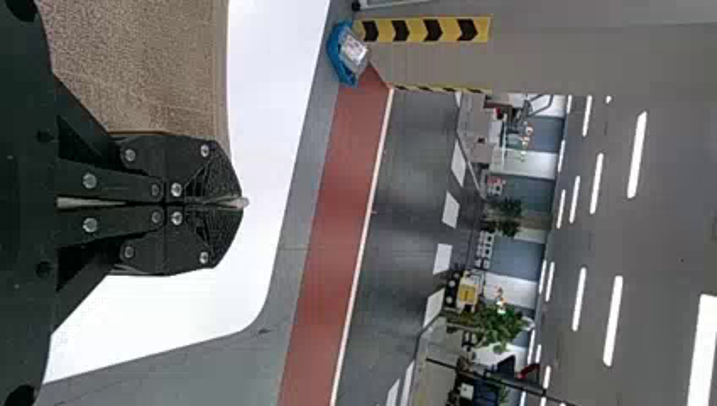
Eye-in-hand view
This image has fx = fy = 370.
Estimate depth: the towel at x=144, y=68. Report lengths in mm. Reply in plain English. The towel at x=144, y=68 lies at roughly 237 mm from the camera.
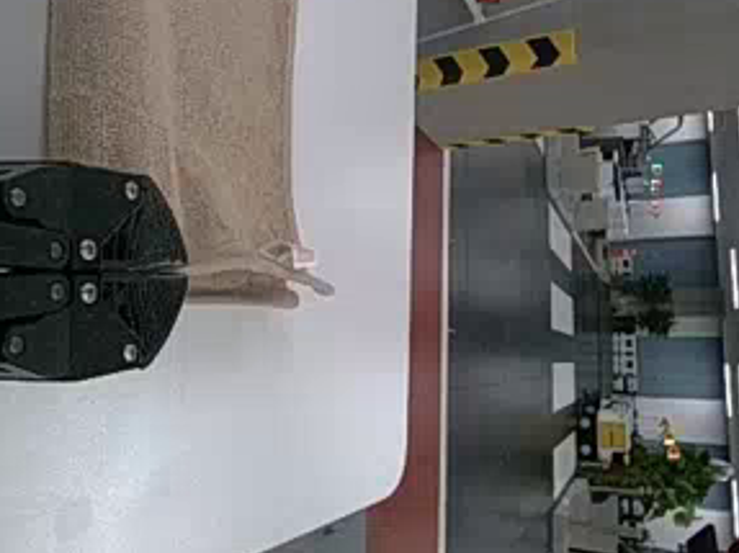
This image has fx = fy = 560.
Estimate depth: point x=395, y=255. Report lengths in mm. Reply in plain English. Point x=395, y=255 lies at roughly 505 mm from the camera.
